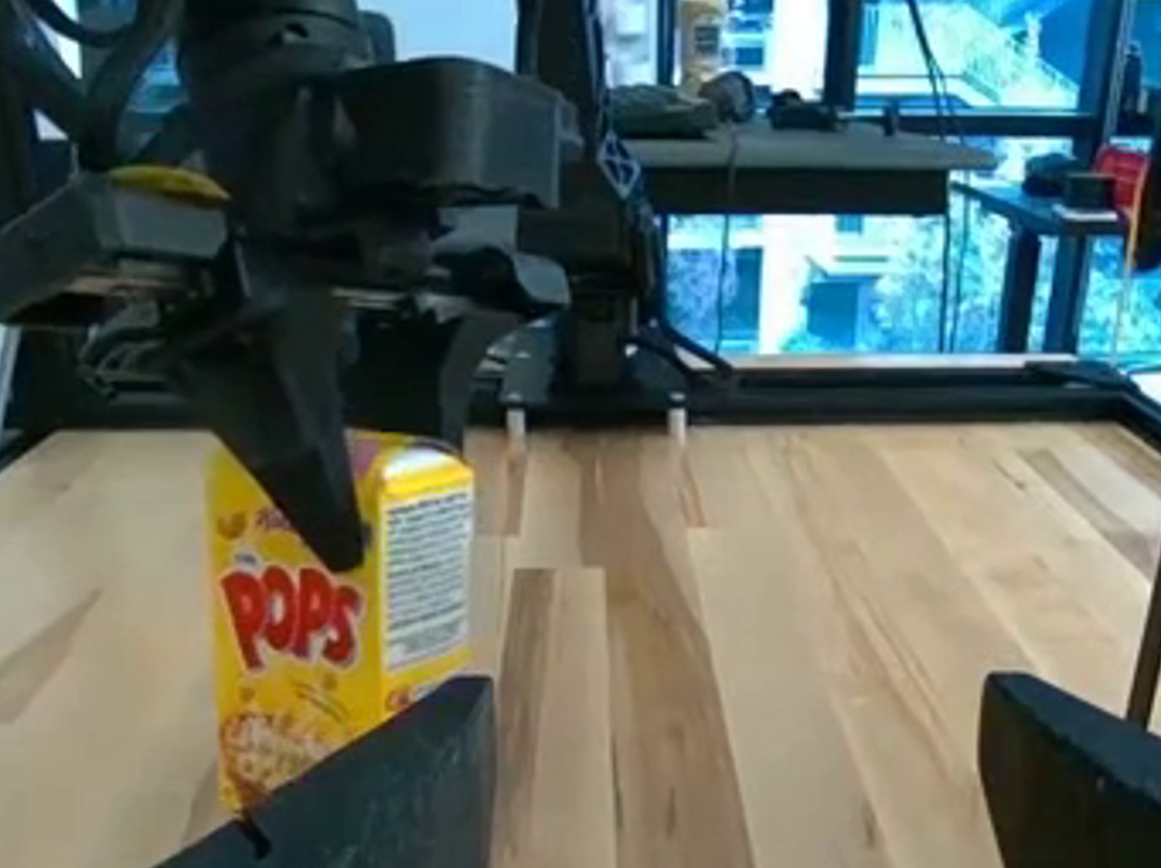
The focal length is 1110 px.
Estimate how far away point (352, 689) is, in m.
0.316
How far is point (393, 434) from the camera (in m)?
0.352
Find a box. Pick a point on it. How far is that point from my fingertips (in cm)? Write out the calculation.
Where the fingertips would meet: pixel (755, 717), depth ≈ 10.9 cm
Box: pixel (342, 645), depth ≈ 31.4 cm
Ahead = object depth - fingertip depth = 31.4 - 10.9 = 20.5 cm
Right of the fingertips ≈ -9.8 cm
Down from the fingertips ≈ 1.4 cm
Distance = √(ahead² + right² + down²) = √(20.5² + (-9.8)² + 1.4²) = 22.8 cm
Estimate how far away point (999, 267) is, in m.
2.987
